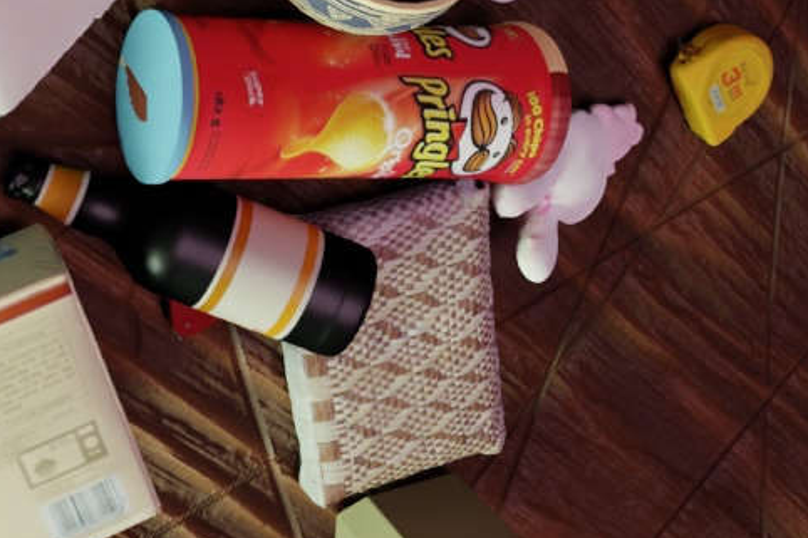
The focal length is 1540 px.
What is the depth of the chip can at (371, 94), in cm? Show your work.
Edges: (115, 94), (572, 94)
Physical size parallel to the image plane ≈ 22.6 cm
Apparent size = 572 − 115 = 457 px
Distance = focal length × physical size / apparent size = 1540 × 22.6 / 457 = 76.2 cm
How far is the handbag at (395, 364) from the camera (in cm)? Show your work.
Edges: (393, 193), (393, 482)
Physical size parallel to the image plane ≈ 16.1 cm
Apparent size = 482 − 193 = 289 px
Distance = focal length × physical size / apparent size = 1540 × 16.1 / 289 = 85.8 cm
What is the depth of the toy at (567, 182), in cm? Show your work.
Edges: (630, 104), (519, 268)
Physical size parallel to the image plane ≈ 11.3 cm
Apparent size = √((630 − 519)² + (268 − 104)²) = 198 px
Distance = focal length × physical size / apparent size = 1540 × 11.3 / 198 = 87.9 cm
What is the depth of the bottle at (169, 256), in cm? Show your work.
Edges: (7, 169), (369, 308)
Physical size parallel to the image plane ≈ 18.8 cm
Apparent size = √((369 − 7)² + (308 − 169)²) = 388 px
Distance = focal length × physical size / apparent size = 1540 × 18.8 / 388 = 74.6 cm
